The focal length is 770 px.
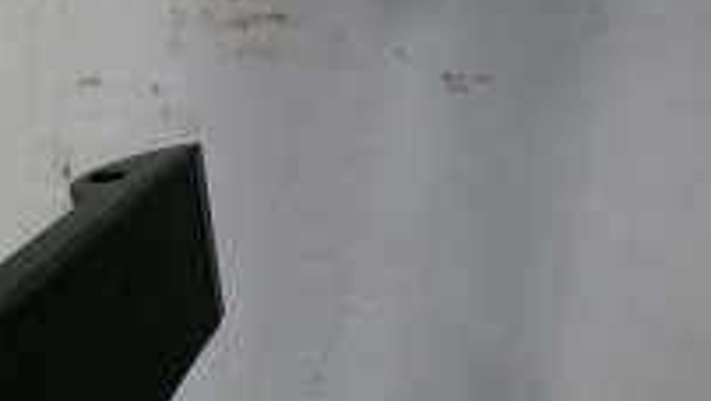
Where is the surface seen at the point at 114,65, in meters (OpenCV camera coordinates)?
(-0.081, -0.047, 0.282)

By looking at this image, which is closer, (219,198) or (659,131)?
(659,131)

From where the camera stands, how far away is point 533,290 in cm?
25.6

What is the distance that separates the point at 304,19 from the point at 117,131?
7.5 cm

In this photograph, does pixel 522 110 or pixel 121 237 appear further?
pixel 522 110

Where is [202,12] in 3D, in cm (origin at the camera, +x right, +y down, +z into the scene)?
(-5.1, -6.5, 27.5)

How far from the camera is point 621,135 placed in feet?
0.813

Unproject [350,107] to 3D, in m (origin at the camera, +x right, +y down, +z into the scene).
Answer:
(-0.001, -0.032, 0.266)

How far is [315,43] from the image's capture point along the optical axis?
0.877ft

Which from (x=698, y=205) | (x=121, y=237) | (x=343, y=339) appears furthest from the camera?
(x=343, y=339)

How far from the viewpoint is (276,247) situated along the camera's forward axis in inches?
10.75

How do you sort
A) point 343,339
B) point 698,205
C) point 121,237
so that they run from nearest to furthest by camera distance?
1. point 121,237
2. point 698,205
3. point 343,339

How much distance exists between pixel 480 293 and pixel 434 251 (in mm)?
21

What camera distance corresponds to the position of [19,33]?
28.8 centimetres

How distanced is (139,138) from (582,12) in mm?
158

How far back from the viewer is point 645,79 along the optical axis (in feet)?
0.805

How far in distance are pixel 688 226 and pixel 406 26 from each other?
0.388 feet

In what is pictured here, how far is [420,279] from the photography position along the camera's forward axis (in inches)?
10.37

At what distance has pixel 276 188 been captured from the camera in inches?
10.71

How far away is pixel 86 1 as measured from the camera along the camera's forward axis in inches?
11.14

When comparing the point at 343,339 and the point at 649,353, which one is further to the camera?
the point at 343,339

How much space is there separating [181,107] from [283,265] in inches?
2.55

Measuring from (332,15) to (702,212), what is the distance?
14.3 cm
